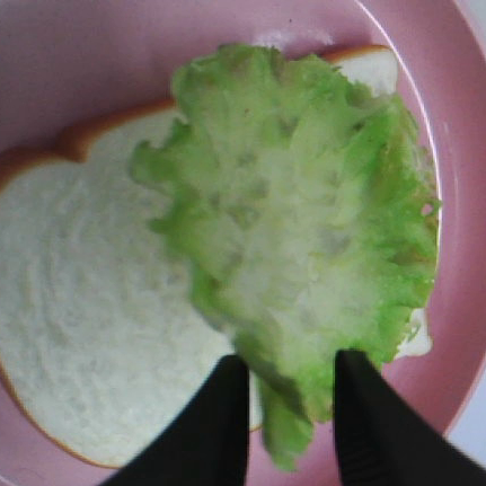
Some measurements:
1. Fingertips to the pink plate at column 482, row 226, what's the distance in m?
~0.117 meters
